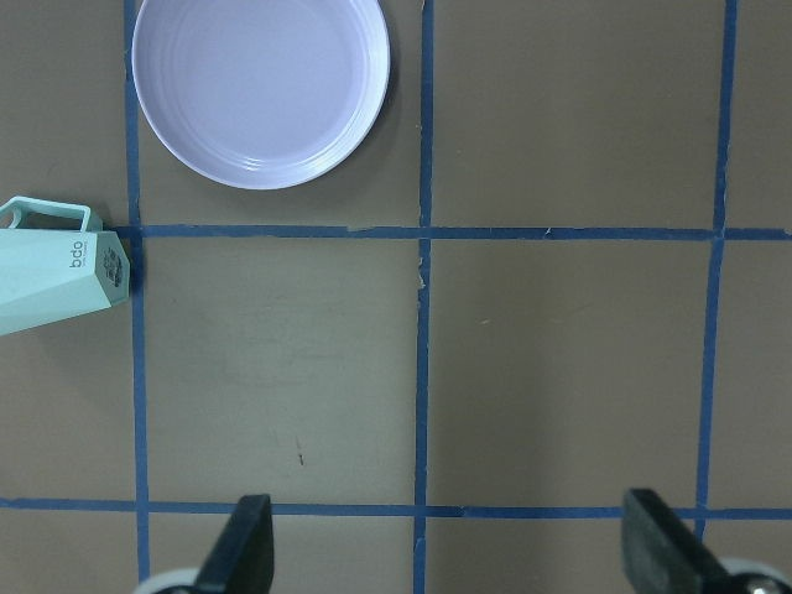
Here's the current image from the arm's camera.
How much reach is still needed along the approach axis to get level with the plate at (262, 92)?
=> 327 millimetres
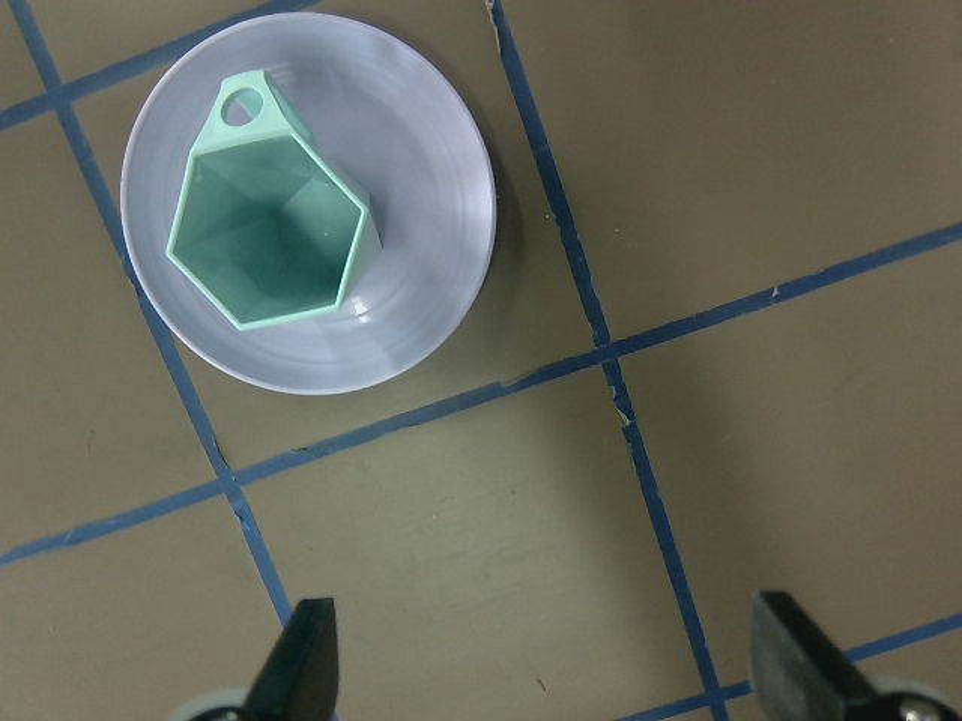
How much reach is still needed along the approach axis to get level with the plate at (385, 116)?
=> 241 millimetres
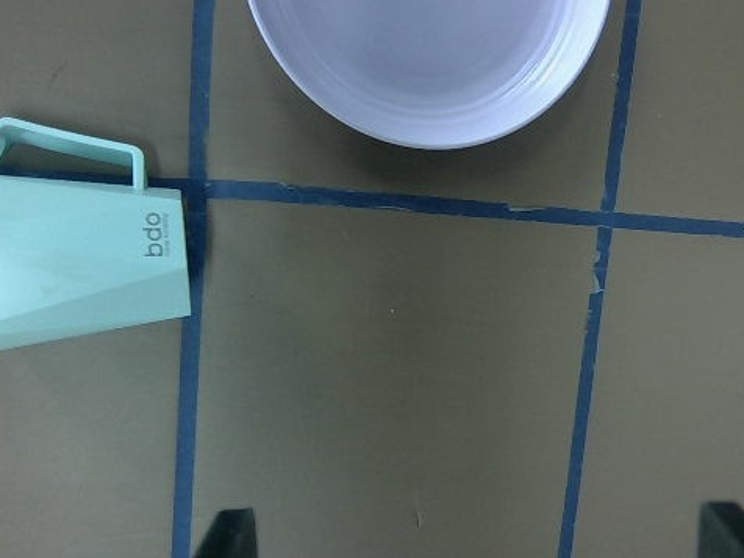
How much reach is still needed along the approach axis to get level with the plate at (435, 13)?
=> 261 millimetres
